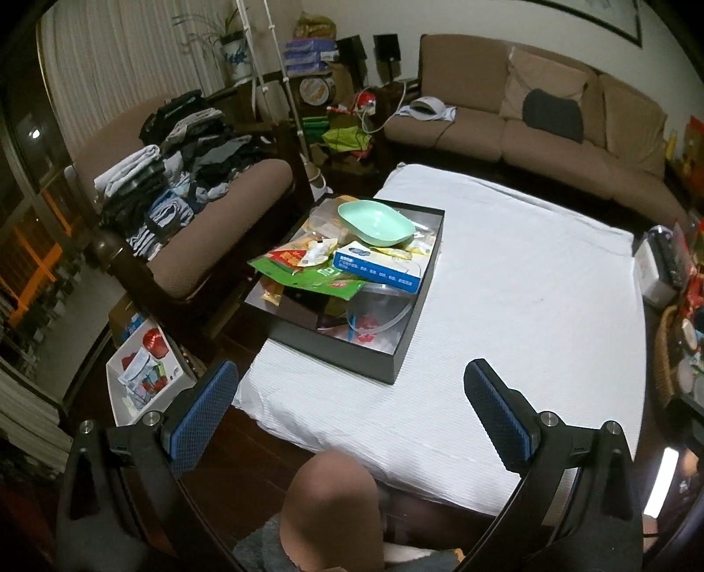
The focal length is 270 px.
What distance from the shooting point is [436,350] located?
456 mm

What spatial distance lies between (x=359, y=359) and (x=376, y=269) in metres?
0.135

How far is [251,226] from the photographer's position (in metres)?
0.949

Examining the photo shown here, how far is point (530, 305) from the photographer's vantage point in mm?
476

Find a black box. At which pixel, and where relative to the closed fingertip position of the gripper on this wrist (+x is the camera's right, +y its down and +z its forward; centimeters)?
(387,371), offset (5.6, 9.3, 25.3)

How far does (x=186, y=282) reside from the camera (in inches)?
30.23

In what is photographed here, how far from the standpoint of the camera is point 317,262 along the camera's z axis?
45.2 centimetres

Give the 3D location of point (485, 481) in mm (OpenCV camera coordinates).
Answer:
(206, 299, 294)

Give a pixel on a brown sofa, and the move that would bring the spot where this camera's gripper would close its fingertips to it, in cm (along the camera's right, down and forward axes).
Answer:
(546,149), offset (93.7, -67.8, 79.4)

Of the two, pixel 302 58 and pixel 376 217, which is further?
pixel 302 58

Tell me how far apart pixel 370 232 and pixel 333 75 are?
1719mm

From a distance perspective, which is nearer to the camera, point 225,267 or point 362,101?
point 225,267

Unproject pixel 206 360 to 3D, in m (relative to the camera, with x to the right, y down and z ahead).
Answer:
(-0.572, 0.301, 0.950)

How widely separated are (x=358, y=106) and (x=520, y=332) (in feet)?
5.033

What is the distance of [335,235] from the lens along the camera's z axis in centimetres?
53.6

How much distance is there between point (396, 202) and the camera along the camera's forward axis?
1.798ft

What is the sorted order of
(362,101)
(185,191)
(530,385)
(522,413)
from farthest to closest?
1. (362,101)
2. (185,191)
3. (530,385)
4. (522,413)

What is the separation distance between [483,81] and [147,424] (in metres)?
1.893

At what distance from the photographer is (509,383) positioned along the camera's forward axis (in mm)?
391

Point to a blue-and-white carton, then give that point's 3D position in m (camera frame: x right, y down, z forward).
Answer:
(379, 265), at (0.040, -0.026, 0.373)

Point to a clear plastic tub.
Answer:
(379, 308)

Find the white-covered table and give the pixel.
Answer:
(528, 281)

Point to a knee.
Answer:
(330, 506)
